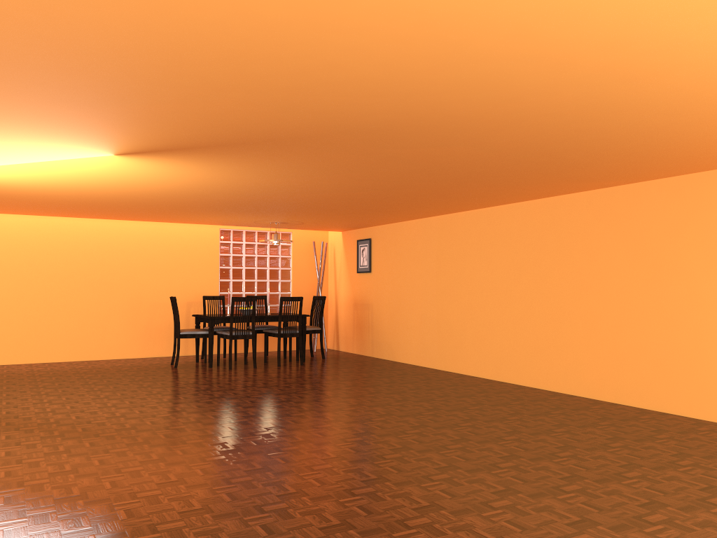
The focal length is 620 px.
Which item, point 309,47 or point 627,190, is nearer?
point 309,47

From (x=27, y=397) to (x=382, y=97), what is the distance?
4.12 m

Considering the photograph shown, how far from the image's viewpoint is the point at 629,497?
269 cm

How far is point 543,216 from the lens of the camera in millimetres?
5585

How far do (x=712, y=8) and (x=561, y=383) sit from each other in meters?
4.04

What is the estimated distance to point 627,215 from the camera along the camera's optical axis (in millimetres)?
4832

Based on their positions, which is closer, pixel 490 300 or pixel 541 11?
pixel 541 11

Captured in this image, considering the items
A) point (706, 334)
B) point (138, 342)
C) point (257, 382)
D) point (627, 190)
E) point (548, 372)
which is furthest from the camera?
point (138, 342)

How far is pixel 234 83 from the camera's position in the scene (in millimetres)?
2470

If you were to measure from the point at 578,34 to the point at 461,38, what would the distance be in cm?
37

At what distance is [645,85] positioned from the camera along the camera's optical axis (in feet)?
8.17

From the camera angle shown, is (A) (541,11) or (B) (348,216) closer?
(A) (541,11)

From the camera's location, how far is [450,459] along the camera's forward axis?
3.26 meters

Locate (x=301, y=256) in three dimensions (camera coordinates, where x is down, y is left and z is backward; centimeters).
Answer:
(-19, 84, -910)

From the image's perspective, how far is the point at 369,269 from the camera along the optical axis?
8210 mm

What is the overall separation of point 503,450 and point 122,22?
110 inches

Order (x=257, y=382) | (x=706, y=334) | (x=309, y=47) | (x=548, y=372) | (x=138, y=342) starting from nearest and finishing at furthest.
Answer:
(x=309, y=47), (x=706, y=334), (x=548, y=372), (x=257, y=382), (x=138, y=342)

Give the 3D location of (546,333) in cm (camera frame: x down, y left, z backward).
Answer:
(57, -168, -553)

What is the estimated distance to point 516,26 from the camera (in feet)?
6.33

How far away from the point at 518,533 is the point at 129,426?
2.70 meters

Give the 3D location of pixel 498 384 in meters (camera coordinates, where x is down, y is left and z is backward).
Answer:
(1.08, -1.31, -5.81)

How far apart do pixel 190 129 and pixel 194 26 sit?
131cm

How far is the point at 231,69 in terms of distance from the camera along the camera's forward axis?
231 centimetres
